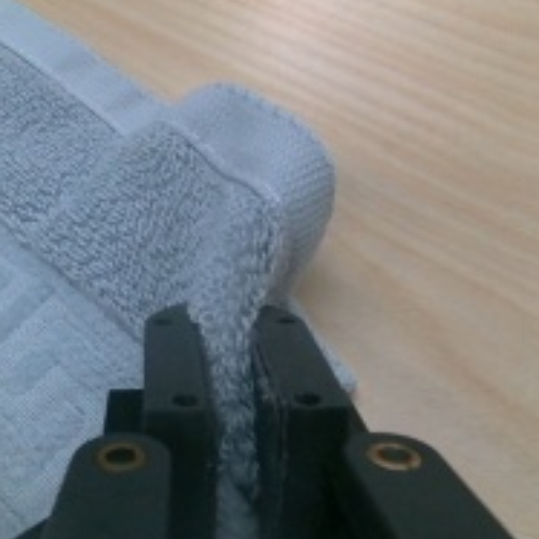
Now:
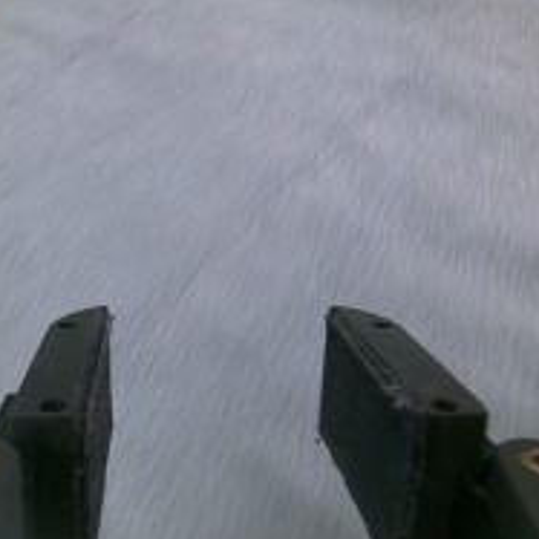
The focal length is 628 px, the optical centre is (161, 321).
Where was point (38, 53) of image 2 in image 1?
out of view
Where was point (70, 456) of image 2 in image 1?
on the gripper
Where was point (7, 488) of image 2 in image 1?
on the gripper
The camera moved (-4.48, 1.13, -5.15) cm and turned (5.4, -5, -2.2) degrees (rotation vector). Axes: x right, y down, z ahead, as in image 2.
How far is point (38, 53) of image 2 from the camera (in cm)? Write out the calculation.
Match in image 1: out of view, so can't triangulate
Depth by eye ≈ 30.9 cm
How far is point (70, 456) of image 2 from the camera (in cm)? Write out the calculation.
Match in image 1: it moves with the camera, so can't triangulate
Depth by eye ≈ 7.4 cm
